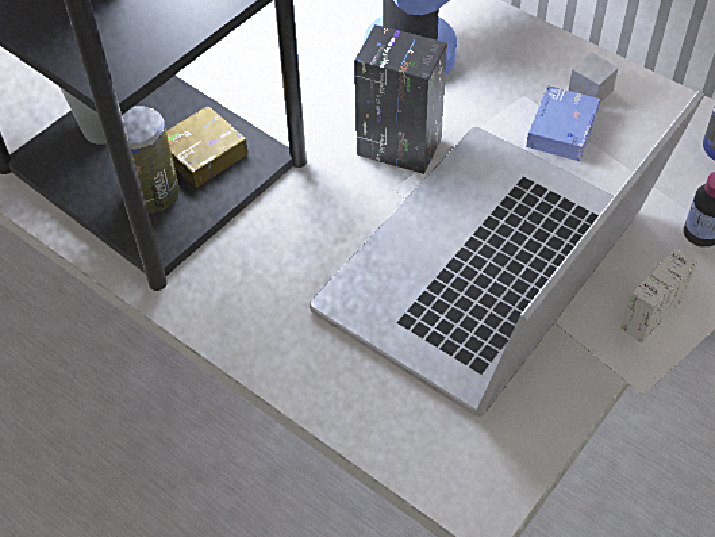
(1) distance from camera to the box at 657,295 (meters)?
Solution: 1.15 m
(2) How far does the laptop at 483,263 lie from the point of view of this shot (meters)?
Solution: 1.25 m
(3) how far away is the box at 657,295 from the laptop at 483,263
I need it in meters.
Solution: 0.20 m
